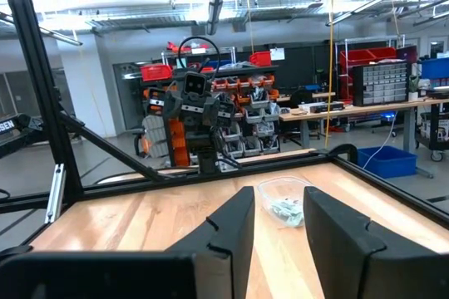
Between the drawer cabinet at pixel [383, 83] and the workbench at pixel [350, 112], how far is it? I get 496 millimeters.
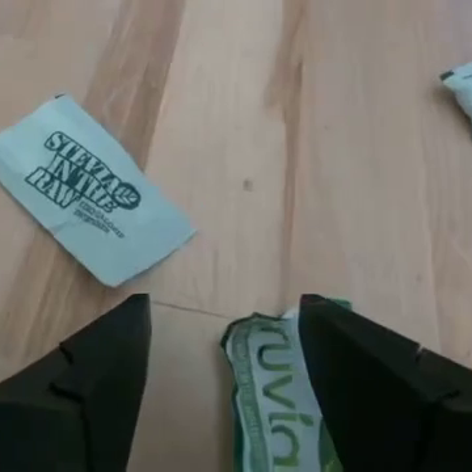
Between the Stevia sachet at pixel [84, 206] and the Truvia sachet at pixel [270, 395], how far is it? I get 72 millimeters.
